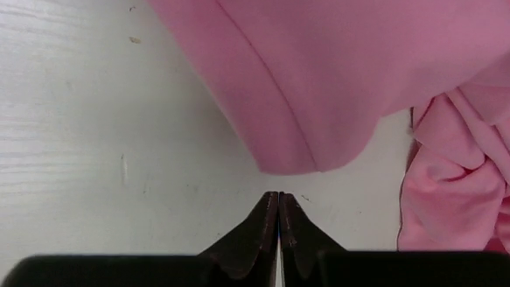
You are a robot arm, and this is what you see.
Which direction and how far sideways to align the fingertips with the light pink t-shirt seen at [350, 38]? Answer in a sentence.
The left/right gap between the gripper fingers and the light pink t-shirt seen at [350, 38] measures 0.9 inches to the right.

From where this photo was taken, how far away is the light pink t-shirt seen at [350, 38]? Answer in a sentence.
In this image, the depth of the light pink t-shirt seen at [350, 38] is roughly 4.5 inches.

